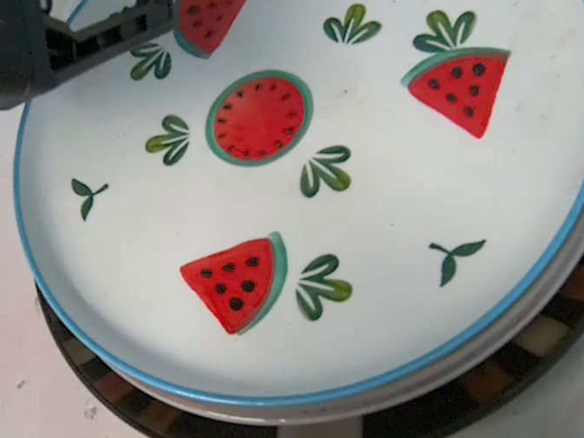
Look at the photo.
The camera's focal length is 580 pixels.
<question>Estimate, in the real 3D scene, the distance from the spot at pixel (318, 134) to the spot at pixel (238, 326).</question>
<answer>The distance is about 74 mm.</answer>
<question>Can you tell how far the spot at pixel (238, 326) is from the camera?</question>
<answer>Somewhere near 186 mm.</answer>
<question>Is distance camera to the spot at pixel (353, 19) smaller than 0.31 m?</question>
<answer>yes</answer>
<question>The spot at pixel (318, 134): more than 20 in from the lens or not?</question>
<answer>no</answer>
